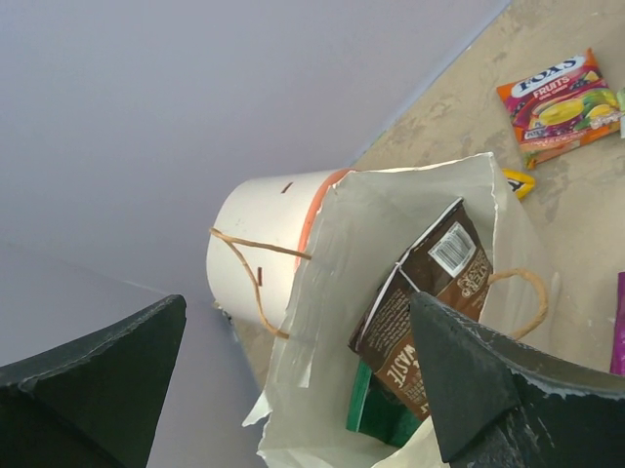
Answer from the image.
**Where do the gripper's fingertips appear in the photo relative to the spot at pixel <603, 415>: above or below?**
Above.

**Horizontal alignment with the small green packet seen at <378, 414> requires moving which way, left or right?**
Right.

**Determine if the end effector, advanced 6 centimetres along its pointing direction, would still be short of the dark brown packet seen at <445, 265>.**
Yes.

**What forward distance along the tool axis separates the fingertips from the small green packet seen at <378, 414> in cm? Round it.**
Around 5 centimetres.

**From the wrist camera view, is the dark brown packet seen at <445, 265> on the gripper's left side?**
No.

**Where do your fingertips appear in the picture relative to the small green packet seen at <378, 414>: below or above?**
Above.

